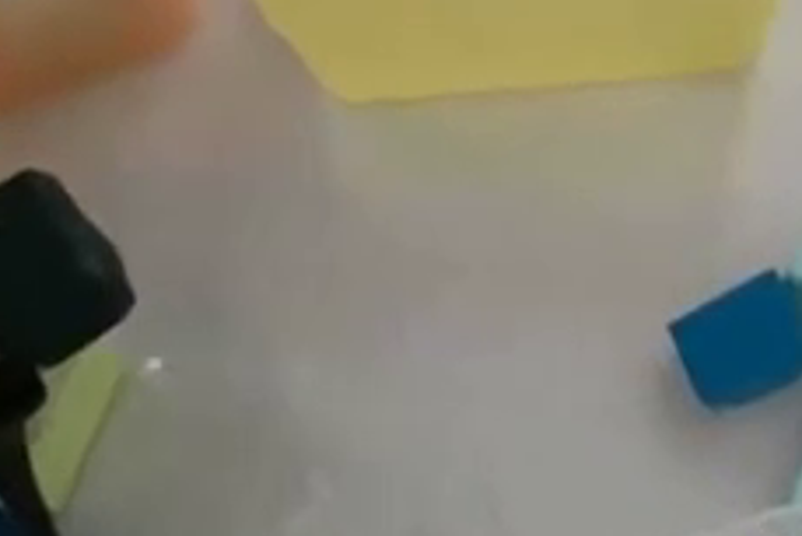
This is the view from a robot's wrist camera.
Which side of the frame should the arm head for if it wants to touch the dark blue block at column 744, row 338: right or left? right
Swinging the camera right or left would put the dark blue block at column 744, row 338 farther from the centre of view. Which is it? left
